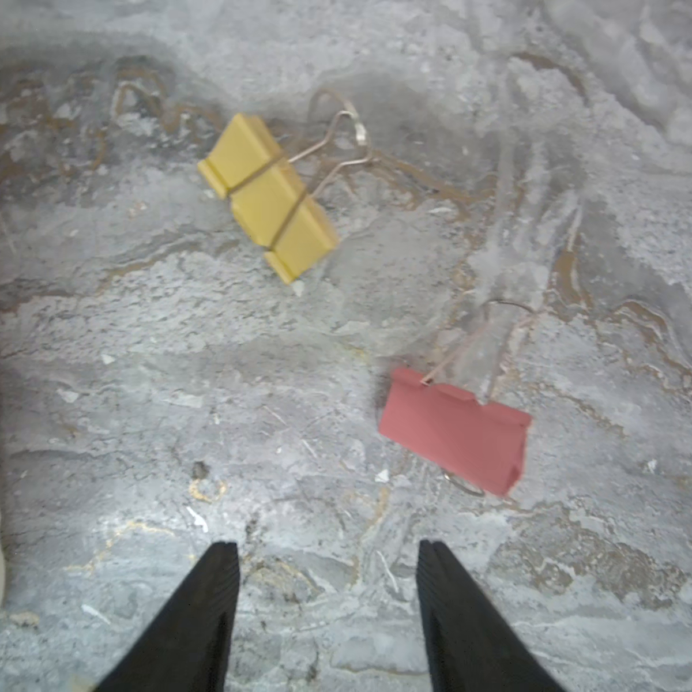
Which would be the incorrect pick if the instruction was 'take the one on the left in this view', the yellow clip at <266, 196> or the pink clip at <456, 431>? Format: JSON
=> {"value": "the pink clip"}
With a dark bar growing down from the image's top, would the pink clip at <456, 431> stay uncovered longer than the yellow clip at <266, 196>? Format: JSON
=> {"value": "yes"}
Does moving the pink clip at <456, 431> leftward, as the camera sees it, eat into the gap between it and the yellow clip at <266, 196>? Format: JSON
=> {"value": "yes"}
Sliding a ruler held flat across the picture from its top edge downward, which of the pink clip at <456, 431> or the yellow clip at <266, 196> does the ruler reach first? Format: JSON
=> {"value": "the yellow clip"}
